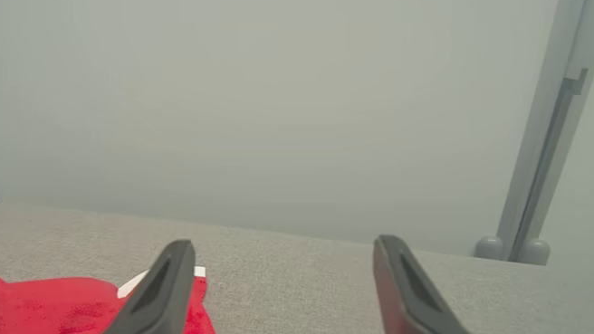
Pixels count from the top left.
[INFO] camera range to the spot at [453, 45]: 62.3 cm
[INFO] camera range to the spot at [183, 75]: 69.1 cm
[INFO] camera range to the spot at [167, 203]: 77.9 cm
[INFO] camera range to the spot at [510, 313]: 34.4 cm
